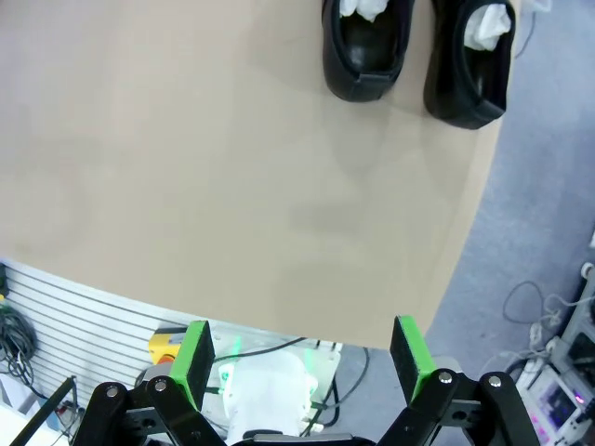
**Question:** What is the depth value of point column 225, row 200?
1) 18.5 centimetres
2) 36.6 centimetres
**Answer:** 2)

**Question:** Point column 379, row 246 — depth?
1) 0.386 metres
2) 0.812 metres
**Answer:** 1)

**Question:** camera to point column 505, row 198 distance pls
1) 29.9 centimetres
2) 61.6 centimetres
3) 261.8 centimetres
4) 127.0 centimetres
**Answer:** 4)

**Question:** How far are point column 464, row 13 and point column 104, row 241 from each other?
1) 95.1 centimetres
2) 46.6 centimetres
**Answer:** 2)

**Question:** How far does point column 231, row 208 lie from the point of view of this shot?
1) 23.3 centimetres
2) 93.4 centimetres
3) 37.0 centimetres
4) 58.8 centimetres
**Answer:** 3)

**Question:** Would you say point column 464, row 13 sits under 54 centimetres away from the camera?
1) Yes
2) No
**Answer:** 1)

